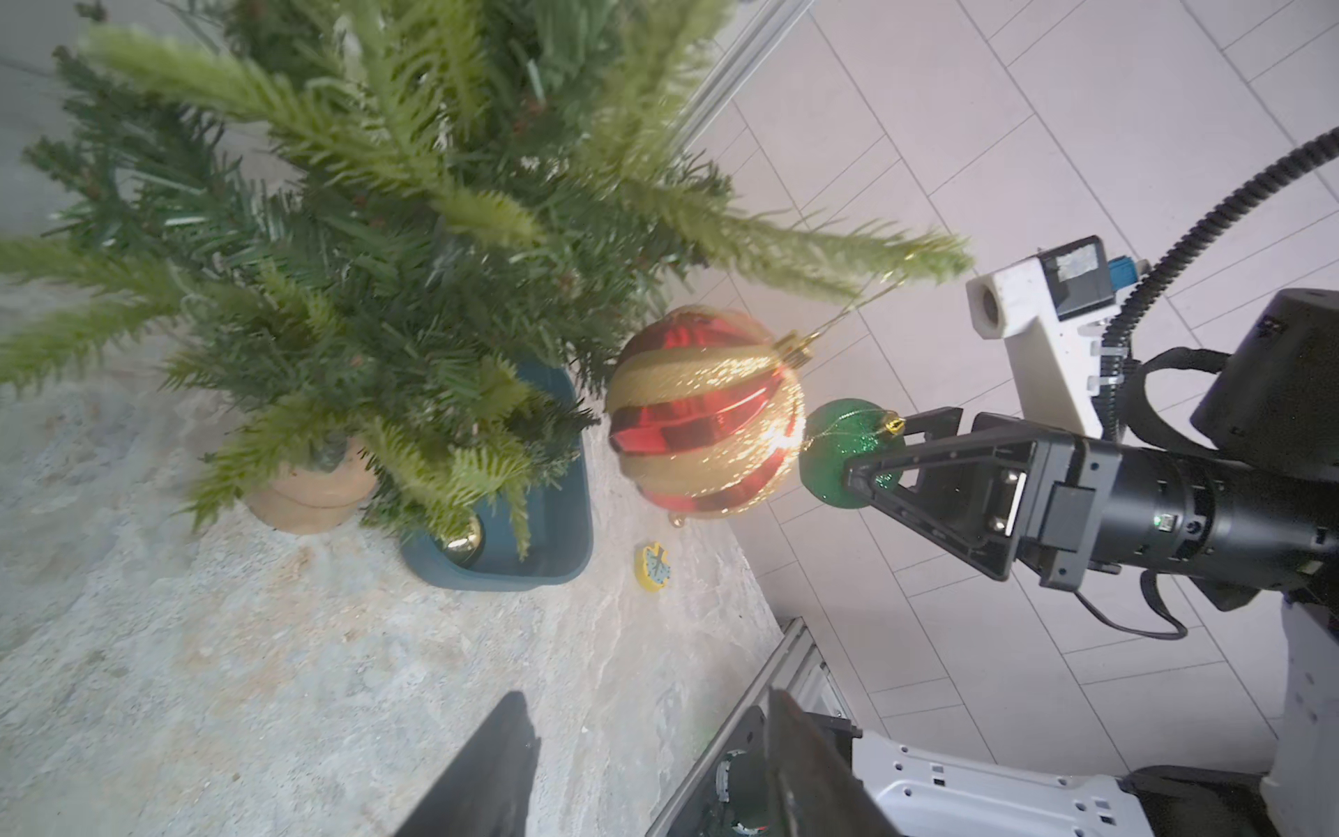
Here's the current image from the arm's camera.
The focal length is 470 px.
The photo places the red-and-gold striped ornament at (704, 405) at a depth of 15.2 cm.
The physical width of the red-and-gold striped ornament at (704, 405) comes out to 7.1 cm.
